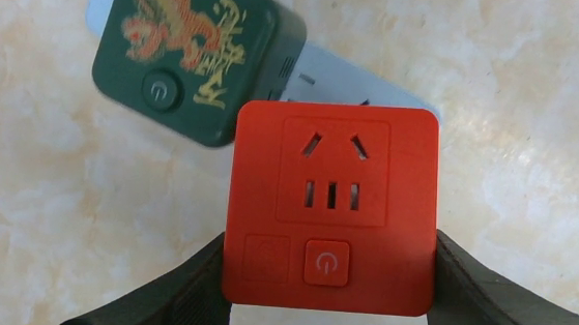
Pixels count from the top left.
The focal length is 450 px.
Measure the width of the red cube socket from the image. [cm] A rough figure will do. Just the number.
6
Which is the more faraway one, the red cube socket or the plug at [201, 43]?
plug
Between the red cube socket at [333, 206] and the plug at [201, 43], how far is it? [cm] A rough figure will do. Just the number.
7
